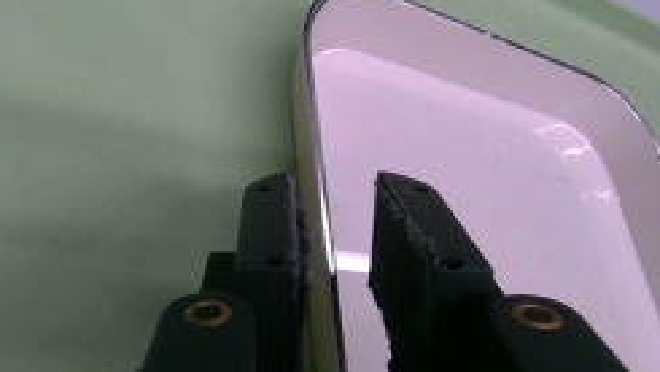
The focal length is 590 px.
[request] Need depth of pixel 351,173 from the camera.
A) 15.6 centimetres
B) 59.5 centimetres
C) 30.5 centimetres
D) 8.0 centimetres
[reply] A) 15.6 centimetres
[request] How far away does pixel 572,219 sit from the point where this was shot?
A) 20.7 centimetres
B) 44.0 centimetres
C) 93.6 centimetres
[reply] A) 20.7 centimetres
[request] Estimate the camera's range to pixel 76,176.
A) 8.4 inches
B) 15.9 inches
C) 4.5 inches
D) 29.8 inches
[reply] C) 4.5 inches
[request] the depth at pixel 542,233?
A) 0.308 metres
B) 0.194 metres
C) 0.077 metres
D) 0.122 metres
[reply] B) 0.194 metres
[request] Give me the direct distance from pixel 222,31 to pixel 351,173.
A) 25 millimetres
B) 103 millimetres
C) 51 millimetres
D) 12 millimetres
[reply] C) 51 millimetres
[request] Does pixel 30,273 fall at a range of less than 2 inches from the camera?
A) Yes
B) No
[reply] B) No
